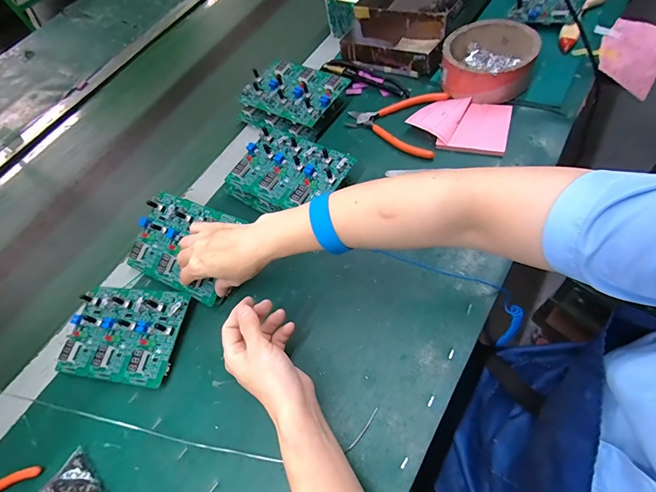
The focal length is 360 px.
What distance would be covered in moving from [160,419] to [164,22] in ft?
2.803

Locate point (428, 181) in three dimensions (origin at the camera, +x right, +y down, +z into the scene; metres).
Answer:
(0.077, -0.050, 0.277)

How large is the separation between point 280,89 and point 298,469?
49.6 cm

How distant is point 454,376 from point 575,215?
19.2 cm

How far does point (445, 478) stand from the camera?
1.457ft

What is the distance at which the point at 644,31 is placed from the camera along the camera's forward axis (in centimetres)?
54.5

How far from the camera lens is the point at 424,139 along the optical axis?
1.622 ft

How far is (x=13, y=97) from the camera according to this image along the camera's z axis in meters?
0.805

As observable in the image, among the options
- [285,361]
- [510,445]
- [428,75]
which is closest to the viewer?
[285,361]

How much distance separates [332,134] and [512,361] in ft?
1.349

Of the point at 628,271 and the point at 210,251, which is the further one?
the point at 210,251

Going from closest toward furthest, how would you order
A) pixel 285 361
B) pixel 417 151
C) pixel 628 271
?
pixel 628 271
pixel 285 361
pixel 417 151

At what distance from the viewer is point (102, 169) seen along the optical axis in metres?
0.616

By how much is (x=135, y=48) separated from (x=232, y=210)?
0.559m

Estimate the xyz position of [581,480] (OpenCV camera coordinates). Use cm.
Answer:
(15.2, 14.1, 21.7)

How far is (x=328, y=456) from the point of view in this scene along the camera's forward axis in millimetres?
287

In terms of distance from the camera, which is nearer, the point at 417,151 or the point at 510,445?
the point at 510,445

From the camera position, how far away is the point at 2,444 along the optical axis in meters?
0.399

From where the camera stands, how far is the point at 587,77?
1.688ft

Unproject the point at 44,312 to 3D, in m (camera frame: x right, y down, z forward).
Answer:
(-0.394, 0.093, 0.501)

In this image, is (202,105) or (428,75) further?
(202,105)

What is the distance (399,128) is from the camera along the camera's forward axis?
0.509 metres

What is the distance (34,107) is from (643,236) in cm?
99.9
